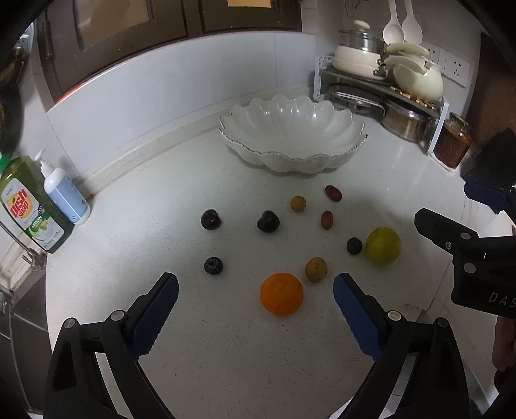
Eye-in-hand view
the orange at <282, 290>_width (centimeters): 4.3
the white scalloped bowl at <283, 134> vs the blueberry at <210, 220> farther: white scalloped bowl
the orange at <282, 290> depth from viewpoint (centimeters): 18.0
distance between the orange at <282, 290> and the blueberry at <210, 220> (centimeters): 13.4
